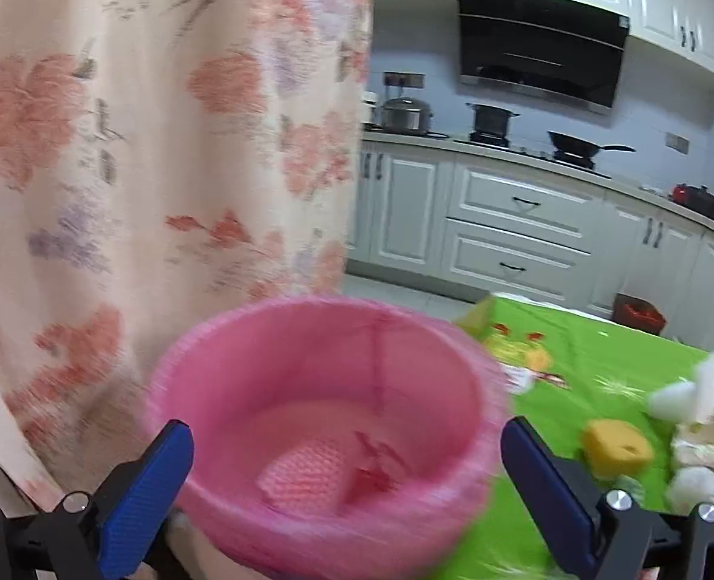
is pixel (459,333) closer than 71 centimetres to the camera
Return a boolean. True
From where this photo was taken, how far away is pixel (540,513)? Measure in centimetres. Its depth is about 7.6 centimetres.
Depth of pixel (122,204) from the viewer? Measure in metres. It's roughly 0.275 metres from the lens.
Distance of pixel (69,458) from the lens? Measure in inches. Around 8.5 inches.
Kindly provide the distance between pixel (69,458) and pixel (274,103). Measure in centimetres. That's roughly 41.9 centimetres.
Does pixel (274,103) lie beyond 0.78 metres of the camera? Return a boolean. False
